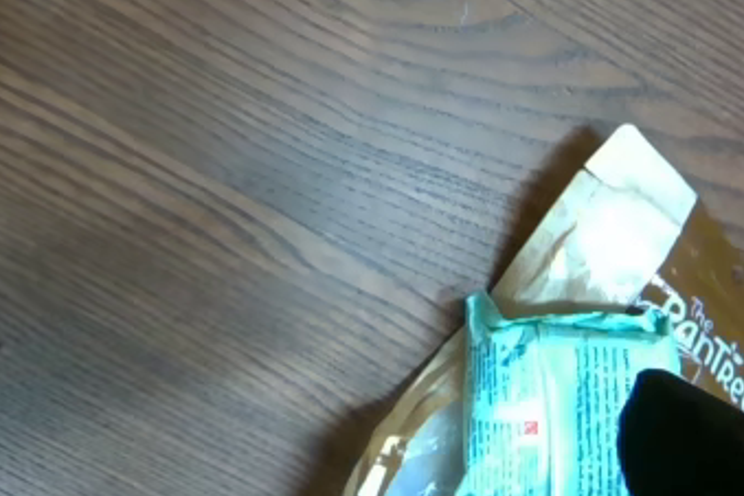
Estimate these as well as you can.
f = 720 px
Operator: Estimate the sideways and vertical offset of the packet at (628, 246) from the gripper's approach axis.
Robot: right: 13.2 centimetres, then down: 7.8 centimetres
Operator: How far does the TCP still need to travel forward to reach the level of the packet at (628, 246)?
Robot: about 15.3 centimetres
